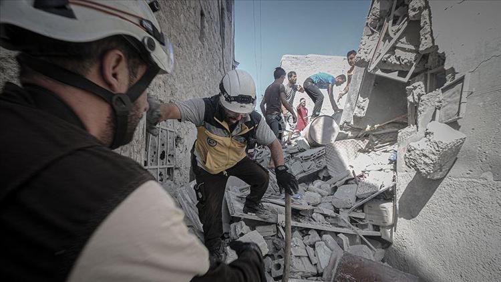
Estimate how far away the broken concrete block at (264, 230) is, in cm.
311.7
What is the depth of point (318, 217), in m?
3.539
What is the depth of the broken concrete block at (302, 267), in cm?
263.7
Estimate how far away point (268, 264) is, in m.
2.630
